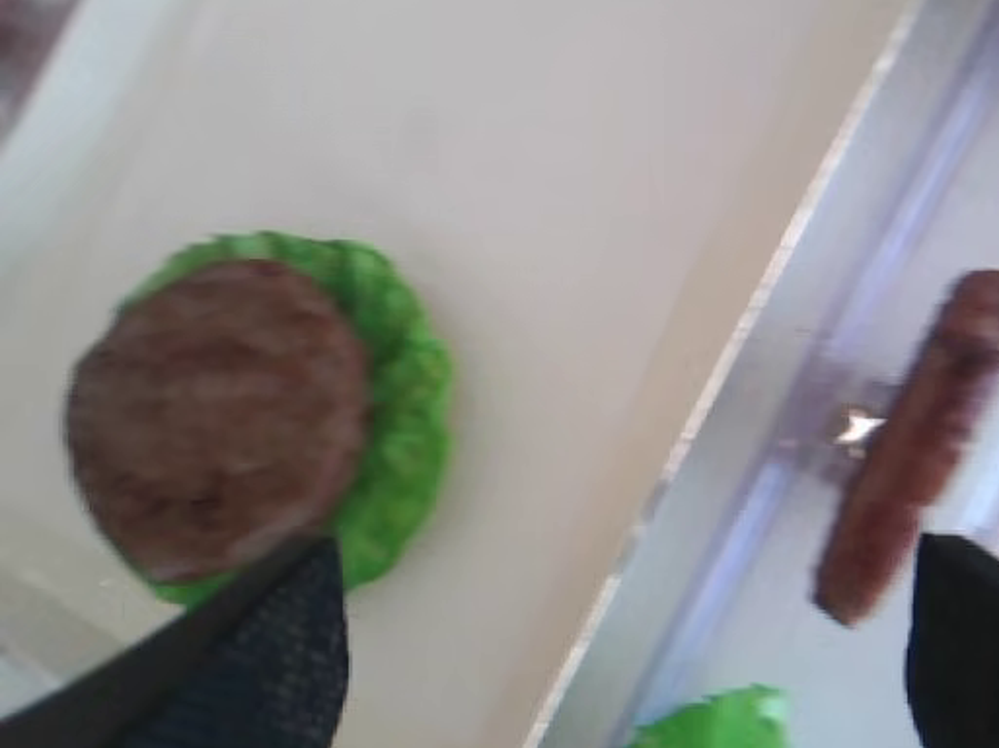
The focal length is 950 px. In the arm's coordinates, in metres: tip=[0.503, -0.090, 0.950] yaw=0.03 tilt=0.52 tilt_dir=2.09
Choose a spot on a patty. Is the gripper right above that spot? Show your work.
Patty: pixel (219, 408)
Going straight down, the gripper lands at: (765, 524)
Offset right in the image ≈ -0.149 m
Offset up in the image ≈ 0.032 m
Image right, in the arm's axes = (cos(yaw), sin(yaw)) = (cos(0.03), sin(0.03)) = (1.000, 0.030)
Image up, in the arm's axes = (-sin(yaw), cos(yaw)) = (-0.030, 1.000)
Move = offset right × image right + offset up × image up = -0.149 × (1.000, 0.030) + 0.032 × (-0.030, 1.000) = (-0.150, 0.028) m
Target = tip + move = (0.503, -0.090) + (-0.150, 0.028) = (0.353, -0.062) m
Distance to move = √((-0.150)² + 0.028²) = 0.153 m
Lined up (within 0.02 m)? 0.153 ≥ 0.02, so no
